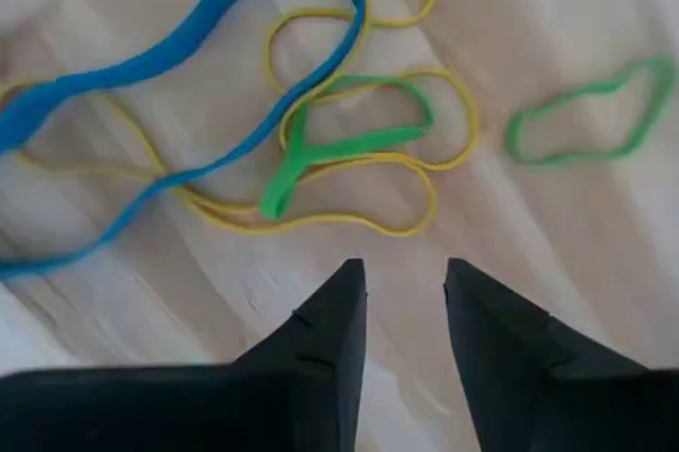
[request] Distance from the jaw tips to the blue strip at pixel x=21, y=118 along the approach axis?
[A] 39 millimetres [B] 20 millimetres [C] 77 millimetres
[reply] A
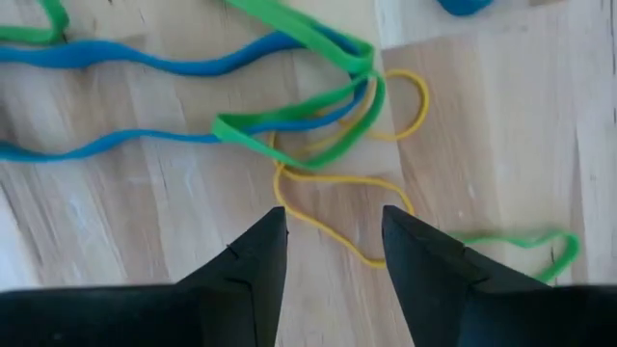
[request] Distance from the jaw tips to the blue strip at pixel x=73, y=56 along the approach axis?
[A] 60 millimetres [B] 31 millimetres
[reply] B
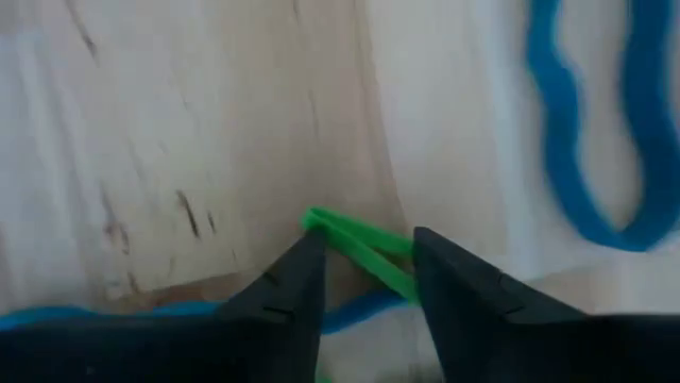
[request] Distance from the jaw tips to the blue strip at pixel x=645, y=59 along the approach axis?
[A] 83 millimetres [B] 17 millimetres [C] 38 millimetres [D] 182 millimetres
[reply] C
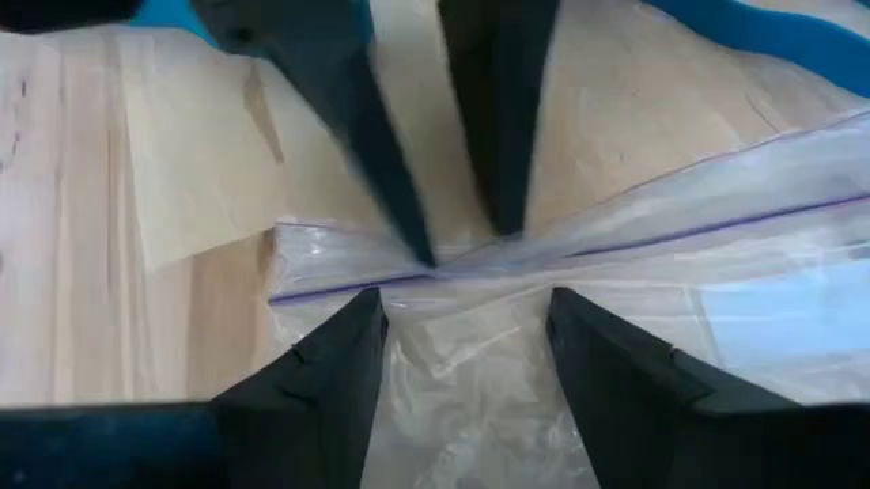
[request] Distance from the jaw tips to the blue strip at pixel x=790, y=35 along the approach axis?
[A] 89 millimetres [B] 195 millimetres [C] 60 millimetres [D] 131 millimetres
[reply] C
